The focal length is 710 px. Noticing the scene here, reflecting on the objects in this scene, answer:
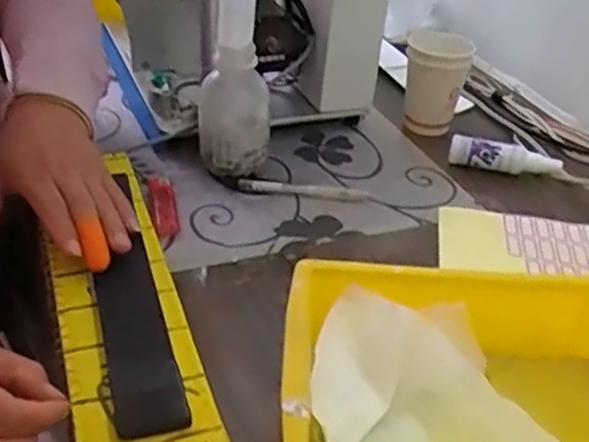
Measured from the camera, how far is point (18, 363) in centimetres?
42.2

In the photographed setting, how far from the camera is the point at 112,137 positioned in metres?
0.797

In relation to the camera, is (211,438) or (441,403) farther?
(441,403)

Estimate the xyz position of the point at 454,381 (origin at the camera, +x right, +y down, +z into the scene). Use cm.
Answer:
(10.6, 10.6, 46.3)

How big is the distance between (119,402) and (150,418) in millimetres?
24

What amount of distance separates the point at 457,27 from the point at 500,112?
250 millimetres

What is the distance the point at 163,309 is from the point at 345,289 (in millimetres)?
126

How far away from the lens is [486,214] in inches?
26.87

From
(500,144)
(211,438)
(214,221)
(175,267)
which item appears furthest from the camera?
(500,144)

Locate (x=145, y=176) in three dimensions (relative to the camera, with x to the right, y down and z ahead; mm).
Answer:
(-150, -44, 715)

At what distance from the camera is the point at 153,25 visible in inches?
33.74

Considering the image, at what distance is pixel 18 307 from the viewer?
696mm

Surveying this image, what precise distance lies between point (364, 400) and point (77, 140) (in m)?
0.353

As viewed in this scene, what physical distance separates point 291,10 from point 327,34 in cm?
5.9

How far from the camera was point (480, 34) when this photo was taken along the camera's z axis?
1064 mm

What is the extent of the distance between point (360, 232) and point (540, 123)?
31.1 centimetres

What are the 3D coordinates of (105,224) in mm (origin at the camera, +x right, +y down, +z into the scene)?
(-140, 3, 525)

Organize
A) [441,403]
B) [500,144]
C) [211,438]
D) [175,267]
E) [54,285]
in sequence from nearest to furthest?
1. [211,438]
2. [441,403]
3. [54,285]
4. [175,267]
5. [500,144]

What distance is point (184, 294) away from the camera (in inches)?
22.71

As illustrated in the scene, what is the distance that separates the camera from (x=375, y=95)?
0.814m

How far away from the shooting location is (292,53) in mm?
777

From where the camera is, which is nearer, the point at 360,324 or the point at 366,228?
the point at 360,324
